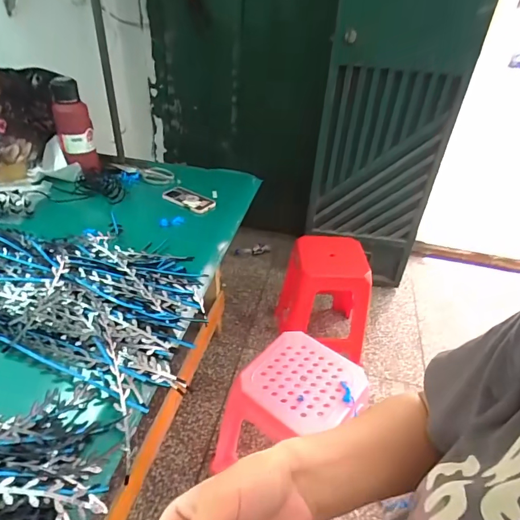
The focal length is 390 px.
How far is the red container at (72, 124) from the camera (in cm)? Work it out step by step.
Endpoints: (64, 75), (84, 172)
Actual span ≈ 29.7 cm
Span in pixels = √((84 − 64)² + (172 − 75)²) = 99 px
Depth = focal length × actual span ÷ span in pixels = 390 × 29.7 ÷ 99 = 117.0 cm
